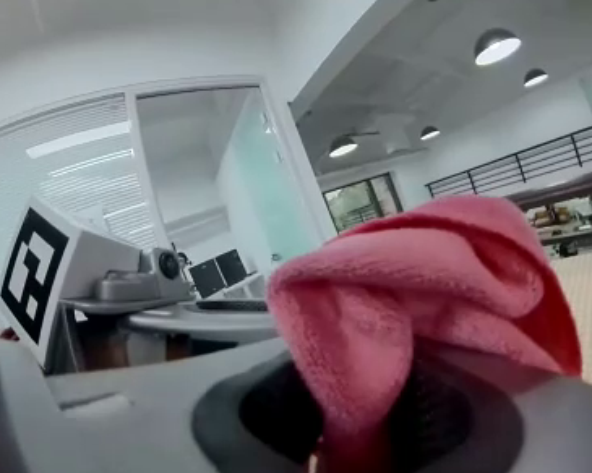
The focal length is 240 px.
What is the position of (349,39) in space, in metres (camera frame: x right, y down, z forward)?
(0.283, -1.291, 1.285)

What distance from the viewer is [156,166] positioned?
1.67m

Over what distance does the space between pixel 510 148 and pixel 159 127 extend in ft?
25.39

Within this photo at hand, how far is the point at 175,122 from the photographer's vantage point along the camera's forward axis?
1.70 metres

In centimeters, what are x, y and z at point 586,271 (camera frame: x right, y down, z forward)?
(88.0, 14.9, 42.9)

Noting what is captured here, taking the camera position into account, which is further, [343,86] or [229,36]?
[343,86]

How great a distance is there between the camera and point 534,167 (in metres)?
4.45

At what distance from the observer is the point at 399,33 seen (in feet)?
9.96

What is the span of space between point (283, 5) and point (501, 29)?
88.77 inches

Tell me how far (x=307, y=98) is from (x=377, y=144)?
3419 mm

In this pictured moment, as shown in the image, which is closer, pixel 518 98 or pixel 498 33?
pixel 498 33

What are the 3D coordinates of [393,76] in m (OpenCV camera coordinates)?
(1.957, -3.478, 4.327)

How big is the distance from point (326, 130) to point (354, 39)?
167.81 inches

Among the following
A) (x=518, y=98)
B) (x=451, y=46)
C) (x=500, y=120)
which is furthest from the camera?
(x=500, y=120)

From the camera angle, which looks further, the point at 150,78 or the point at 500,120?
the point at 500,120

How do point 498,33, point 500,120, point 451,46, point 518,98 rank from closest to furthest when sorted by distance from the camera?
point 498,33
point 451,46
point 518,98
point 500,120

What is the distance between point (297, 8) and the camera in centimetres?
157.8

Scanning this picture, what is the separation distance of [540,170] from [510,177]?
920 mm

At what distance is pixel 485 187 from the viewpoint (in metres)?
5.87

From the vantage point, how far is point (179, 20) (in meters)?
1.64

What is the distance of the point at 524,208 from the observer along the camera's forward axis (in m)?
0.77

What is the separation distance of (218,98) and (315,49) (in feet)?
2.79

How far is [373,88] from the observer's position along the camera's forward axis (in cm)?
471.4
